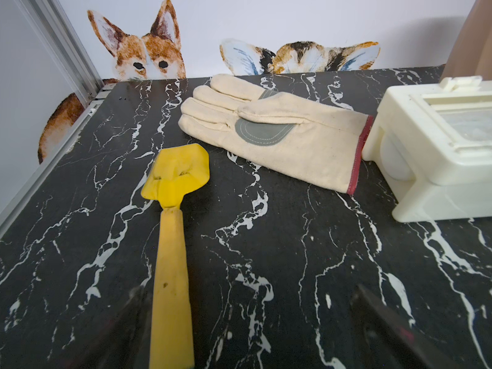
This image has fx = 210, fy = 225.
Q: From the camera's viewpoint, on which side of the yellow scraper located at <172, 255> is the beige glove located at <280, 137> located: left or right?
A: right
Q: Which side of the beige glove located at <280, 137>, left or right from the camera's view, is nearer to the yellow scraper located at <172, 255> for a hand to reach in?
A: left
